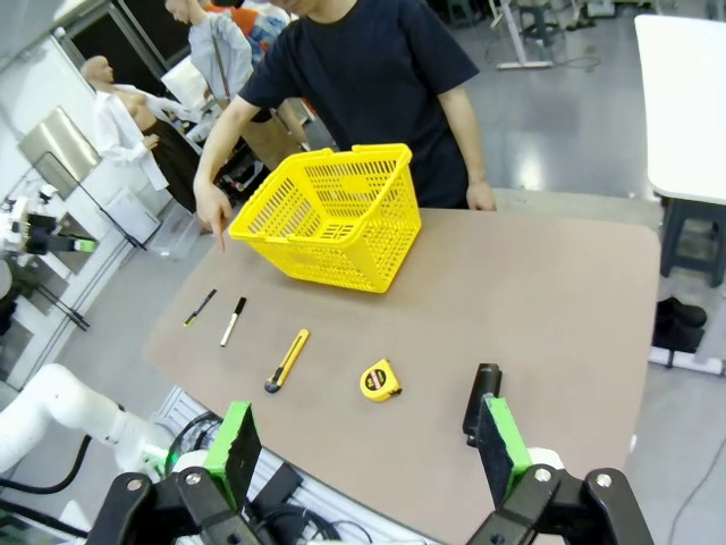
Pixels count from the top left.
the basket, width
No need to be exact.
39 centimetres
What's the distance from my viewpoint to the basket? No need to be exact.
100 centimetres
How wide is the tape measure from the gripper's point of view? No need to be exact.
6 centimetres
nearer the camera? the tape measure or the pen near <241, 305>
The tape measure
